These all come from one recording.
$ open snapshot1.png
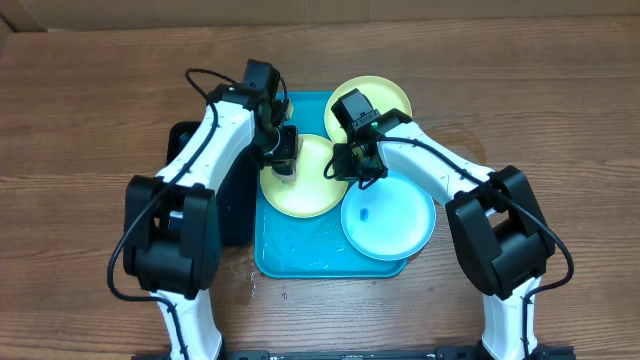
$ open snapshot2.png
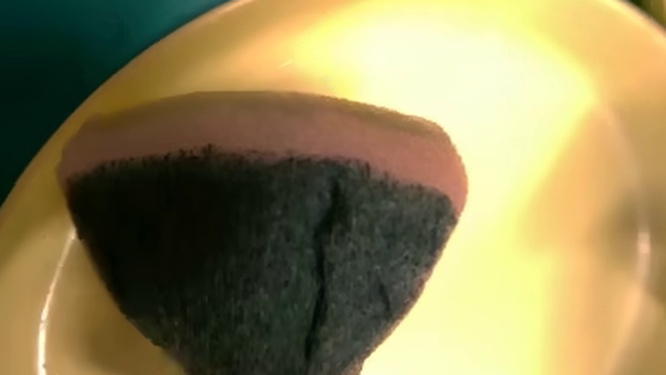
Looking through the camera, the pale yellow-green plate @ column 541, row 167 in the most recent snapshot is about 13.9 cm away.
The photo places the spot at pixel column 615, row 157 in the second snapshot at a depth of 14.2 cm.
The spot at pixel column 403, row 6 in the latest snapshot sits 11.1 cm from the camera.
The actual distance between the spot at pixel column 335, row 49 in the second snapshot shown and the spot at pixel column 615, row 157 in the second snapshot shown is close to 7.6 cm.
